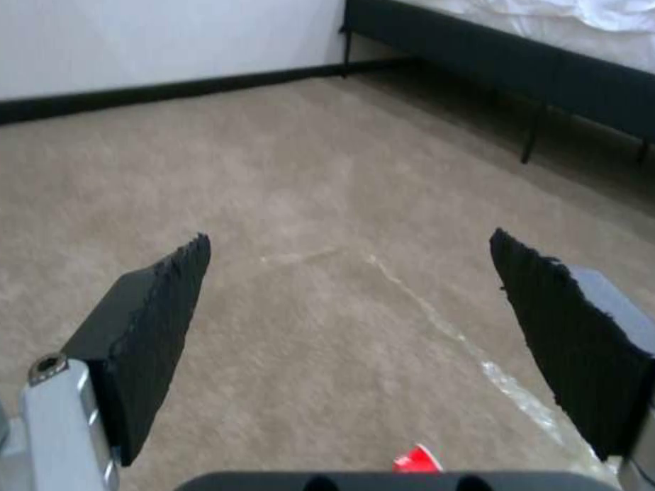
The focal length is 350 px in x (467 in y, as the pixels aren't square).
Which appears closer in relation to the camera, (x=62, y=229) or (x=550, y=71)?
(x=62, y=229)

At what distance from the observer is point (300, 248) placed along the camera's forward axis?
2.500 feet

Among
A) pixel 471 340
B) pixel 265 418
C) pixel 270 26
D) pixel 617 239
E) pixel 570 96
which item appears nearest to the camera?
pixel 265 418

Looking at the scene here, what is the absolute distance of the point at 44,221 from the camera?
2.255 ft

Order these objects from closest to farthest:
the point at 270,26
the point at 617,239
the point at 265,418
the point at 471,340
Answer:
the point at 265,418 → the point at 471,340 → the point at 617,239 → the point at 270,26

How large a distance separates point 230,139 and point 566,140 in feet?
5.37

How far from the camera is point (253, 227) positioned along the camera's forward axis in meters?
0.79

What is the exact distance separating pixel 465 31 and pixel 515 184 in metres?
0.56

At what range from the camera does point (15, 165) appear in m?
0.81

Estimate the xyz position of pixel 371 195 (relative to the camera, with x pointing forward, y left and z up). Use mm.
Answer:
(988, -126, 105)

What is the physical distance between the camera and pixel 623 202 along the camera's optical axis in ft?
4.19

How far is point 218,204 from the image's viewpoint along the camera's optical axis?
2.730 ft

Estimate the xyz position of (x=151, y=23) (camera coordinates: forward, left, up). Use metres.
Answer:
(1.129, 0.581, 0.551)

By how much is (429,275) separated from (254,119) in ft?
2.65

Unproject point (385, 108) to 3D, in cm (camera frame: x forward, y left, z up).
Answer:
(161.6, -27.0, 47.8)

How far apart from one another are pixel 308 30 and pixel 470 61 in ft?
2.45

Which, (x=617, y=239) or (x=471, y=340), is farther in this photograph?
(x=617, y=239)

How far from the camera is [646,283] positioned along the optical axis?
90.5cm

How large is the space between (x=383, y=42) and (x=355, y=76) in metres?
0.30

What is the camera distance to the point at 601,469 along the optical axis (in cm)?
49.4

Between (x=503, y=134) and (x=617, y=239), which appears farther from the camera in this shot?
(x=503, y=134)

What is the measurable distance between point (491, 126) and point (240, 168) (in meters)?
1.31

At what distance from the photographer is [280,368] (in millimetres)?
537
